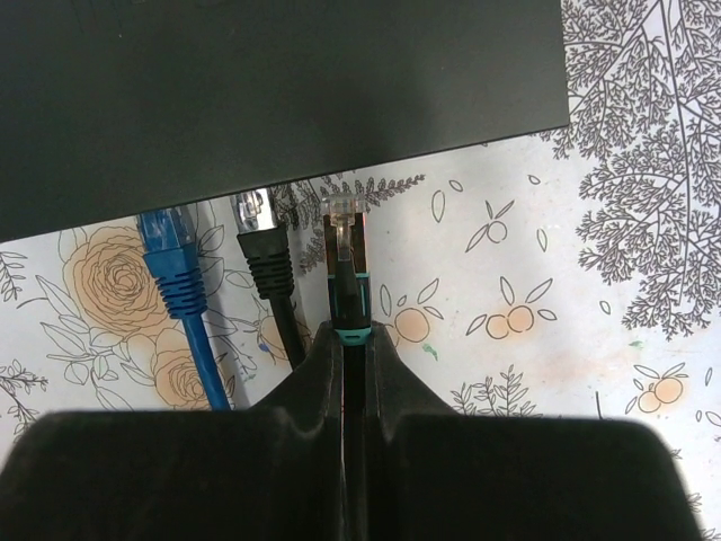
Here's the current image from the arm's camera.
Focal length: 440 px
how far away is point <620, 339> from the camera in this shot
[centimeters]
15.1cm

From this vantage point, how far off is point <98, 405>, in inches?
6.4in

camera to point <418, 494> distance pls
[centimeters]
3.3cm

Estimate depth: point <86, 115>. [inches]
4.4in

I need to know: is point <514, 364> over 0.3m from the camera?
No

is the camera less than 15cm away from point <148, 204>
Yes

